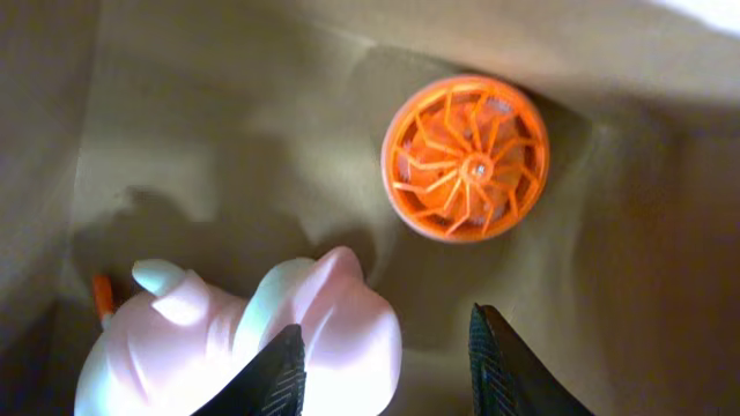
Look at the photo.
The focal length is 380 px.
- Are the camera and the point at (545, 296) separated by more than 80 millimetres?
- yep
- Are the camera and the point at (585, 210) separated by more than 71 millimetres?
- yep
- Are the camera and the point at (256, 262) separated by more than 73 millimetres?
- yep
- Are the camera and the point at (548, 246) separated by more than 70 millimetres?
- yep
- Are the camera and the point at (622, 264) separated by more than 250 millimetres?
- nope
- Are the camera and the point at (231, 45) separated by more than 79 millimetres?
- yep
